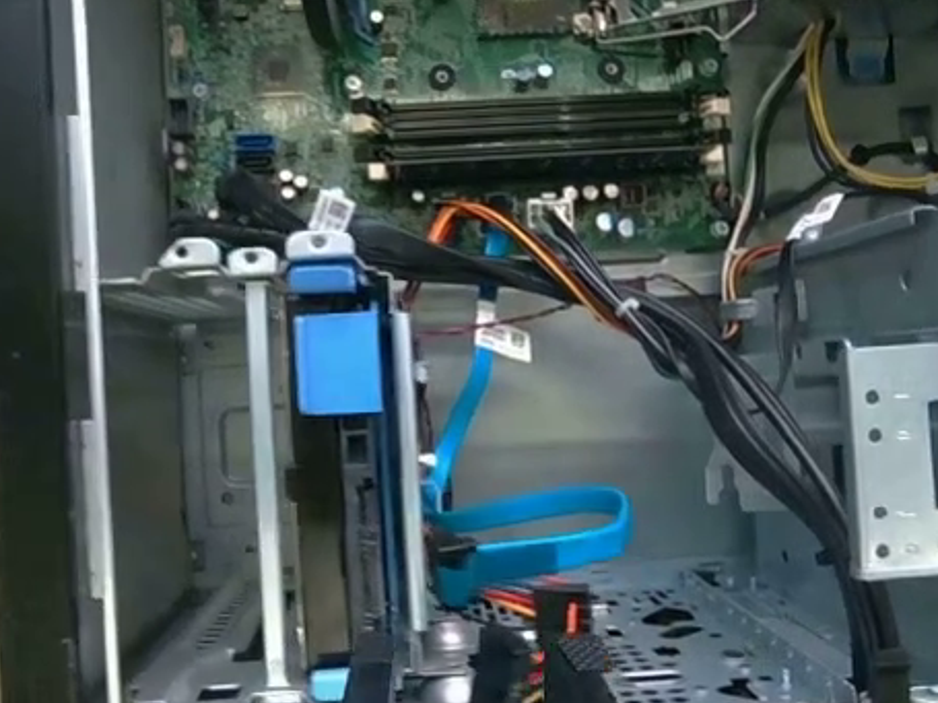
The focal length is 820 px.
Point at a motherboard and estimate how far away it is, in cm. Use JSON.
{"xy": [407, 31], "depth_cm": 36.1}
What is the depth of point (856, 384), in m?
0.212
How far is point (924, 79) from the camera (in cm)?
37.2
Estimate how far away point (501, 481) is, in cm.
37.7
